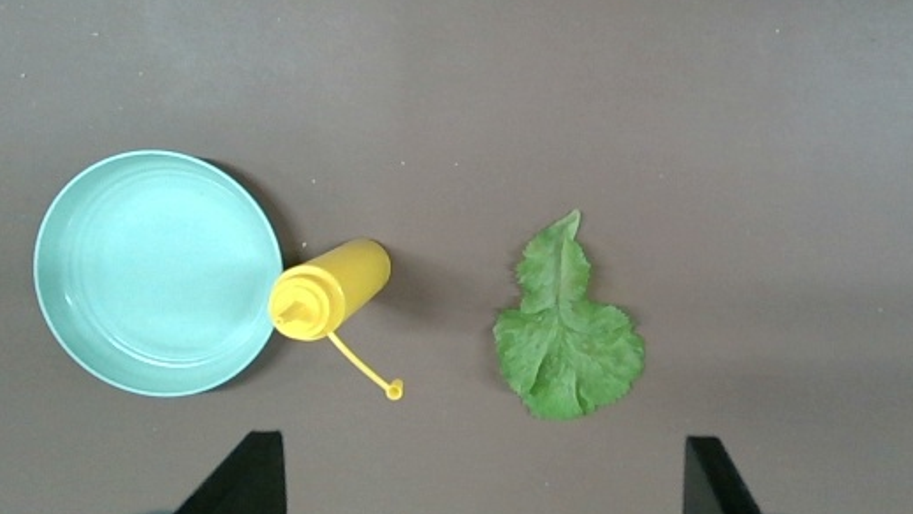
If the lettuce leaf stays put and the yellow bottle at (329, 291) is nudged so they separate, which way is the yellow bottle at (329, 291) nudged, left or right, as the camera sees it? left
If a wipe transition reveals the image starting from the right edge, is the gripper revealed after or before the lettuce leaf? after
